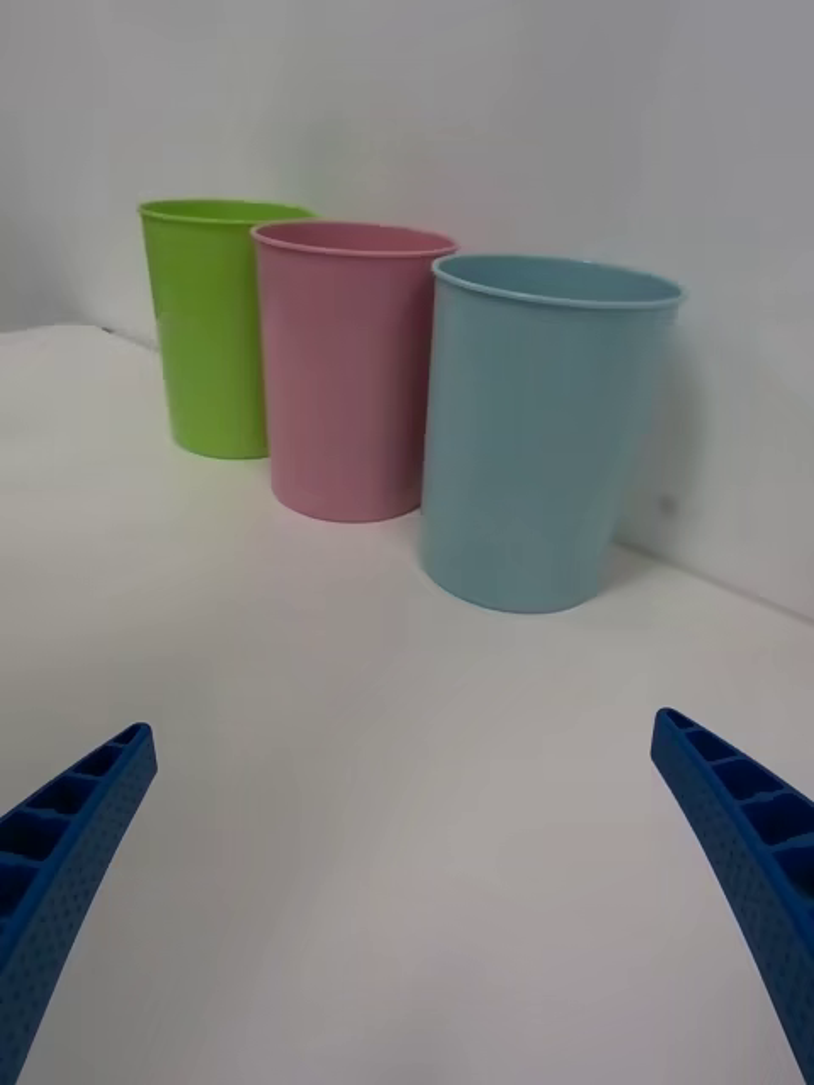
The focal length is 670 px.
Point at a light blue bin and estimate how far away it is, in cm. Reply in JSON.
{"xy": [538, 400], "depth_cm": 40.0}
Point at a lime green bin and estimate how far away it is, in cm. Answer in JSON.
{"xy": [202, 268], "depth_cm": 56.9}
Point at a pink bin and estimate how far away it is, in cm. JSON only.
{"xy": [346, 333], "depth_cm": 49.0}
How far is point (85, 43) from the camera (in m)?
0.787
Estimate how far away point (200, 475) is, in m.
0.638
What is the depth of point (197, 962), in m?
0.271
